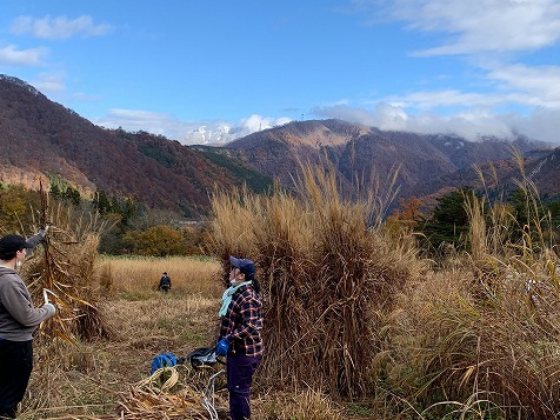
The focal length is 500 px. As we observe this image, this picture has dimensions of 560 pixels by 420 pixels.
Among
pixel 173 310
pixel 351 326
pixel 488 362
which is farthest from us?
pixel 173 310

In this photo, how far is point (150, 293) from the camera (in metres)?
17.3

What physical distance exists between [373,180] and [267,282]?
1629 millimetres

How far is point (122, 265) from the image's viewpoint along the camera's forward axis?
22.1m

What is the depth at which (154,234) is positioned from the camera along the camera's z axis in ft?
135

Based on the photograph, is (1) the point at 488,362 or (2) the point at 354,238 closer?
(1) the point at 488,362

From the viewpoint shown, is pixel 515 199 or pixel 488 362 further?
pixel 515 199

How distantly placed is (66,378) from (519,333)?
4.43 meters

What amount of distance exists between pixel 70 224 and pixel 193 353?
424 centimetres

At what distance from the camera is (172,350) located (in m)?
7.67

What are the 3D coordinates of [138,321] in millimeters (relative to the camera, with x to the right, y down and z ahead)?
(-2785, 2223, 9973)

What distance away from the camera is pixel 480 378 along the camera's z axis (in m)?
4.14

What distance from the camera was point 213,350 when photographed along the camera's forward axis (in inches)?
231

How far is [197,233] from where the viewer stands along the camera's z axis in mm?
8266

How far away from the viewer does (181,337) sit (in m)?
8.51

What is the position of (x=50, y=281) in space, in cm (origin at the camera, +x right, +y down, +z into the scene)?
(-299, 95, 673)

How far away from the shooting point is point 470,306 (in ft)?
14.7

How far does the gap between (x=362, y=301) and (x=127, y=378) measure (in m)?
3.02

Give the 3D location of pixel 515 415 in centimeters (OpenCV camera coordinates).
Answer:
(194, 169, 385)

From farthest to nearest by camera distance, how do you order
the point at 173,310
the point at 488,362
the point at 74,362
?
the point at 173,310 > the point at 74,362 > the point at 488,362

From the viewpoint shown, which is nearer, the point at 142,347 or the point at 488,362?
the point at 488,362

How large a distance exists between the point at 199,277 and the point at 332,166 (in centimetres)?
1522

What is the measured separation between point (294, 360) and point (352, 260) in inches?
48.4
